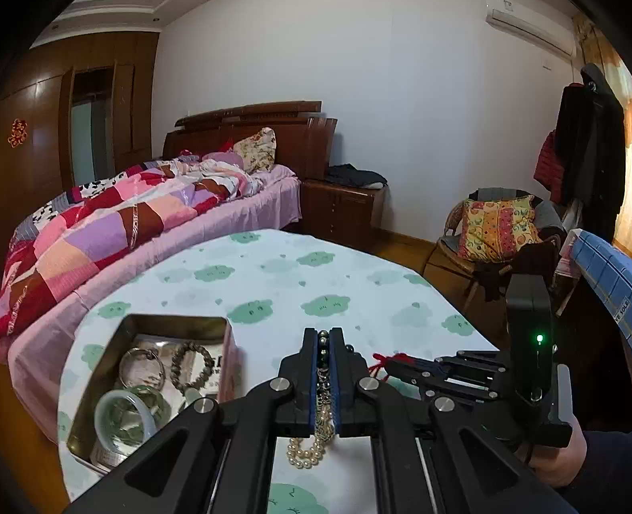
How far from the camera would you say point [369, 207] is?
about 152.8 cm
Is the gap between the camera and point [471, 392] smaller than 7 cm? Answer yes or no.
no
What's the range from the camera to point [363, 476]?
about 14.3 cm
